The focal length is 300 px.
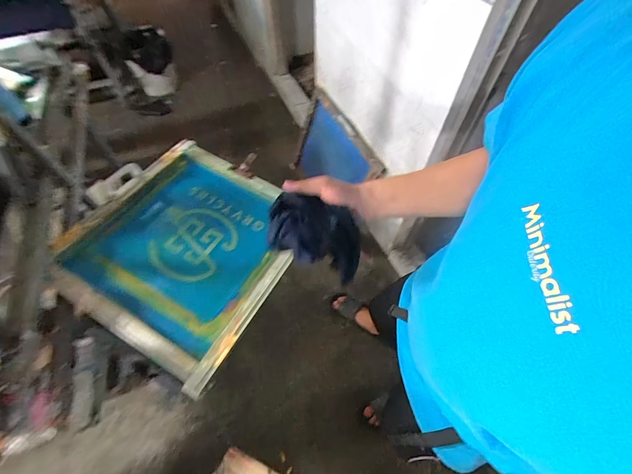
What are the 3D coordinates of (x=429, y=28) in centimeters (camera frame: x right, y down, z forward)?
(33.0, -60.7, 87.0)

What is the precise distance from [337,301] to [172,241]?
0.81 m

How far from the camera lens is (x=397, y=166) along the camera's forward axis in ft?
3.96

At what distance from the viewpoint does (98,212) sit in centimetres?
86.7

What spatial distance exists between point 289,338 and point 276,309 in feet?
0.48

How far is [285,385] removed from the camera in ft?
4.36

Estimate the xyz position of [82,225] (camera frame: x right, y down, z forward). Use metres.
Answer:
(-0.646, -0.032, 0.829)

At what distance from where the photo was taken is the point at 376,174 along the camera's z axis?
4.129 ft

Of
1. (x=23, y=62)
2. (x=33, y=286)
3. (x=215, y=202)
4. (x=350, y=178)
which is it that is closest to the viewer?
(x=33, y=286)

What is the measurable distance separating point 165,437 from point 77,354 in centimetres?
60.7

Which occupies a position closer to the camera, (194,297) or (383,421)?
(194,297)

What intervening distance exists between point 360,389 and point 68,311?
115.7 centimetres

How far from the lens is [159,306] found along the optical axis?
73.3 cm

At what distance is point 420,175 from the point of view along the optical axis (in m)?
0.47

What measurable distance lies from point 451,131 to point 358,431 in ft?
4.02

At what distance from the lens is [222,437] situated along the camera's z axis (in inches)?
46.72

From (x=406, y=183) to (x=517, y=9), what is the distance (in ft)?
1.58

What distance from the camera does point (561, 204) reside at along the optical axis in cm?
34.0

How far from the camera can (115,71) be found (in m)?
2.04

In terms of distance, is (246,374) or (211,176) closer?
(211,176)

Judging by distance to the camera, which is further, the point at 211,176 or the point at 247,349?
the point at 247,349

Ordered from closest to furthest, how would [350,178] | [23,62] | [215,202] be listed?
[215,202], [23,62], [350,178]

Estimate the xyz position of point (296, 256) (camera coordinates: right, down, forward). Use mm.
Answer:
(-30, 30, 469)
